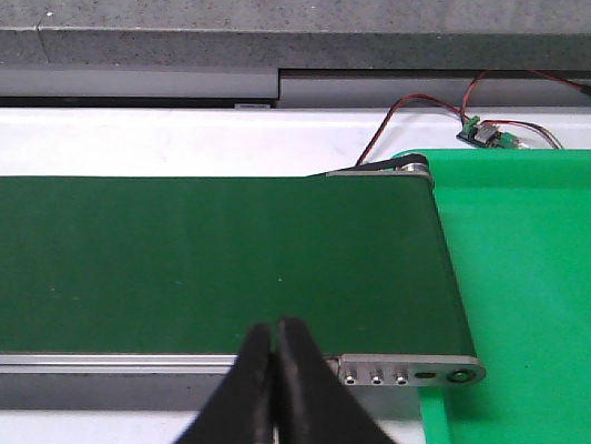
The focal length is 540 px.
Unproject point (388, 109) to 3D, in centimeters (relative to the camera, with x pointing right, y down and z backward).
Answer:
(9.8, -11.9, -58.3)

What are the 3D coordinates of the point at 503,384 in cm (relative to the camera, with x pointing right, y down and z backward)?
(13.5, 10.6, -36.6)

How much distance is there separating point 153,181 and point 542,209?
1.066ft

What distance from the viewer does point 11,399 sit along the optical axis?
1.130 feet

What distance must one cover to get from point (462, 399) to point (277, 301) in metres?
0.137

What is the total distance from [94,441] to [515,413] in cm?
26.2

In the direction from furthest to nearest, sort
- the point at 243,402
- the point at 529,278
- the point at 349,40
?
the point at 349,40 > the point at 529,278 > the point at 243,402

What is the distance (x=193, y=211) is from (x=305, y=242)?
8.3 cm

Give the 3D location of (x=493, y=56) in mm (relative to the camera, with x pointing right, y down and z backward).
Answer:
(186, -155, -522)

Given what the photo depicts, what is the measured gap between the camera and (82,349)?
0.307 metres

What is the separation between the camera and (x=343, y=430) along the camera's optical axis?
0.074m

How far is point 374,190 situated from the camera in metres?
0.399

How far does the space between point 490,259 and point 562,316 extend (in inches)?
2.55

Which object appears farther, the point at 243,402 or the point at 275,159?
the point at 275,159

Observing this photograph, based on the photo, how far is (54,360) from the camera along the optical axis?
30.5cm

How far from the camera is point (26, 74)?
55.2 centimetres

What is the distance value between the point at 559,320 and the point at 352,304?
169 mm

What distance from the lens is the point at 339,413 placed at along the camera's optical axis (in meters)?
0.078

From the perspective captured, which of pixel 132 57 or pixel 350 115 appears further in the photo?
pixel 350 115

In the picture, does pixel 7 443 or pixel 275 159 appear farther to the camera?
pixel 275 159

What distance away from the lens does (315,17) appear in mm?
526

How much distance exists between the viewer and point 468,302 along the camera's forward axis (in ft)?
1.348

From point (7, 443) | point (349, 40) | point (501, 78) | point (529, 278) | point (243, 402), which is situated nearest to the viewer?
point (243, 402)
